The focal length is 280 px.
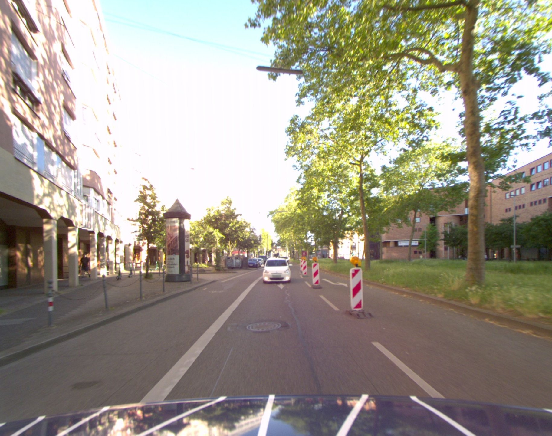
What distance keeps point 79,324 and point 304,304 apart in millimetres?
6567

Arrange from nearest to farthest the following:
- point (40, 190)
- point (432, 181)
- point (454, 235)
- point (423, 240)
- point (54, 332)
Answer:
1. point (54, 332)
2. point (40, 190)
3. point (432, 181)
4. point (454, 235)
5. point (423, 240)

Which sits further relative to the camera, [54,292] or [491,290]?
[54,292]

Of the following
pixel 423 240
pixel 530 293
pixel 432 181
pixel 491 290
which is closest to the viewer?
pixel 530 293

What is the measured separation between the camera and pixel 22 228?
13.6 m

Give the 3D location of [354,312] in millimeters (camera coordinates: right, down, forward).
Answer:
(1979, 2387, 6699)

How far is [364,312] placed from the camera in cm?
762

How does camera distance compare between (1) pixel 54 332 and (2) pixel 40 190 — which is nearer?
(1) pixel 54 332

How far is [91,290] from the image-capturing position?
13417mm

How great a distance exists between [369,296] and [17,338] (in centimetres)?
1035

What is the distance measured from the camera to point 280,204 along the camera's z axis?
5925cm

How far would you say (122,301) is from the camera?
9926 millimetres

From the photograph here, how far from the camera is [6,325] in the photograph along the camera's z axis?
21.0 ft

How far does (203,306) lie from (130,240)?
3087 centimetres

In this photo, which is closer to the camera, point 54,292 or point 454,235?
point 54,292

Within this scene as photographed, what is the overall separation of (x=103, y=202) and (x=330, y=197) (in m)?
20.4

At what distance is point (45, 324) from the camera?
21.3 feet

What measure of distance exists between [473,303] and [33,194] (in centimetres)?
1449

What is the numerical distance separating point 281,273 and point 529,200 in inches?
2747

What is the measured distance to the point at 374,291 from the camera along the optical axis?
39.3 feet

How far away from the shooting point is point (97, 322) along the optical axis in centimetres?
679

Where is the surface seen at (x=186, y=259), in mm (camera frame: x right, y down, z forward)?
(-5672, 2668, 17049)

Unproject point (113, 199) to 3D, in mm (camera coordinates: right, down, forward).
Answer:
(-15056, -1610, 25784)
